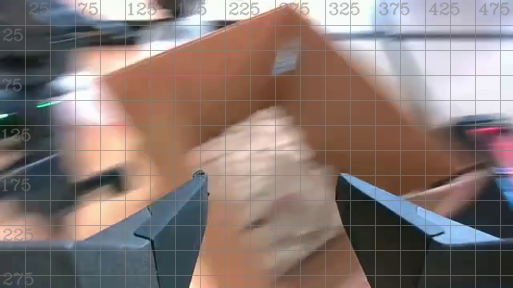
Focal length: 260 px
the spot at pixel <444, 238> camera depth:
5.8cm
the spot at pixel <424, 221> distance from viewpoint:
6.6cm
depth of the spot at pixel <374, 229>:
8.0cm
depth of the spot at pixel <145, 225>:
6.3cm
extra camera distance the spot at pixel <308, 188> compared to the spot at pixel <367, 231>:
31.2cm
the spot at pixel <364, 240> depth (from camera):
8.6cm
